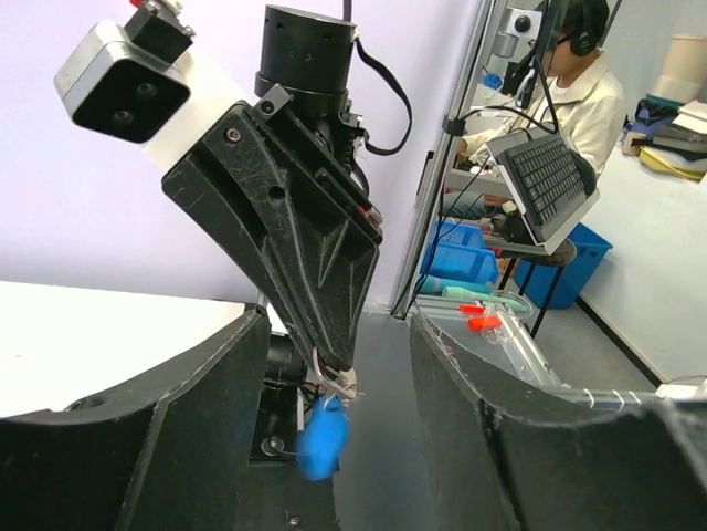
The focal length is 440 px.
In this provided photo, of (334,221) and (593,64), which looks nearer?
(334,221)

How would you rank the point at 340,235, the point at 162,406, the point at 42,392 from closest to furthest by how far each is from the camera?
the point at 162,406 → the point at 340,235 → the point at 42,392

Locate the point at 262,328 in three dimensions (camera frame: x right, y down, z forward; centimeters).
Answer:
(-2.9, 1.9, 14.3)

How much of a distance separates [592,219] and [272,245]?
118.69 inches

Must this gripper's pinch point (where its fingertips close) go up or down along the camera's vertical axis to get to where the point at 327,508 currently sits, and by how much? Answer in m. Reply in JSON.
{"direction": "down", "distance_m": 0.277}

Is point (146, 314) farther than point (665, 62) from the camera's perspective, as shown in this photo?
No

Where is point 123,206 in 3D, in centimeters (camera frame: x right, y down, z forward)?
(-41.2, -11.6, 77.9)

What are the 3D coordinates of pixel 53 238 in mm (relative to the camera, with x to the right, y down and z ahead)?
(-552, -59, 797)

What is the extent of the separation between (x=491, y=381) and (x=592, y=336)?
9.224 ft

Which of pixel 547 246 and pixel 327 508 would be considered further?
pixel 547 246

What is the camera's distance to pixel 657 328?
7.431 feet

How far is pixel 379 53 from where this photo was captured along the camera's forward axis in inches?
26.83

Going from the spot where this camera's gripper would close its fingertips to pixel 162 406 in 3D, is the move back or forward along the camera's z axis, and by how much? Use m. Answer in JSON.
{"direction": "back", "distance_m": 0.077}

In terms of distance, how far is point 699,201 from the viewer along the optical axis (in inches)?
82.71

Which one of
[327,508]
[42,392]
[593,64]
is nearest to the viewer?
[327,508]

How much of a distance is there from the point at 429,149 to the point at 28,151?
68.0 centimetres

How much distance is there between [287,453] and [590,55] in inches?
59.44

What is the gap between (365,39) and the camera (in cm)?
66.9

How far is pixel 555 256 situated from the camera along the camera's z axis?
157.3 cm

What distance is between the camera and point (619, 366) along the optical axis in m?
2.312

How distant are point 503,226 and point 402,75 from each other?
85.8cm

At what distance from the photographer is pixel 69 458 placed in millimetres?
49

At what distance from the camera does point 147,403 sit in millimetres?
73

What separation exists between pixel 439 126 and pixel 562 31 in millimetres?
932

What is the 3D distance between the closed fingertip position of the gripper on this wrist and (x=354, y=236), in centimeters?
8.3

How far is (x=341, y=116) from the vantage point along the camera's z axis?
0.319 m

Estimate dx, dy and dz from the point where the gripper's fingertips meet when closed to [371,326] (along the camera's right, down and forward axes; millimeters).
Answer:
(46, 95, 717)
